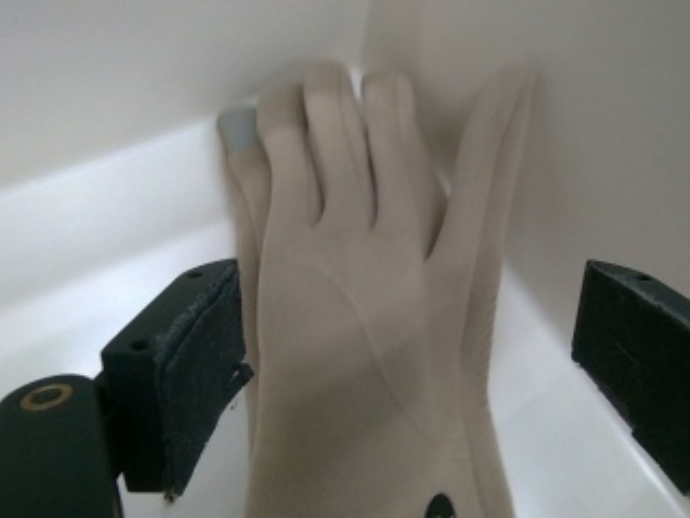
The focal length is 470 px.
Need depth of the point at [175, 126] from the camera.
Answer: 21.9 cm.
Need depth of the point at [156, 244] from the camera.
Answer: 19.7 cm.
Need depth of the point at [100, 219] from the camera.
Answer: 19.9 cm.
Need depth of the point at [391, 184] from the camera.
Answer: 20.3 cm.
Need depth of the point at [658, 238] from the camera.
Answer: 15.8 cm.
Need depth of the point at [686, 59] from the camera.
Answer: 13.2 cm.
